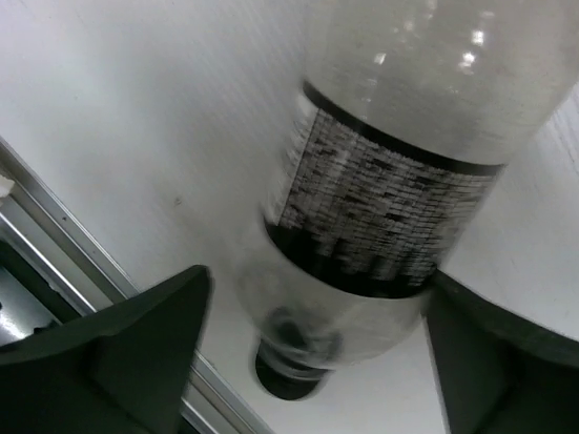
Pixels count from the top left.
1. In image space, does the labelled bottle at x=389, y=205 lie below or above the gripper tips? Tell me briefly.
The labelled bottle at x=389, y=205 appears above the gripper tips in the image.
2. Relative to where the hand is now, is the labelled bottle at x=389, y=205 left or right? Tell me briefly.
Horizontally, the labelled bottle at x=389, y=205 is offset from the gripper to the right.
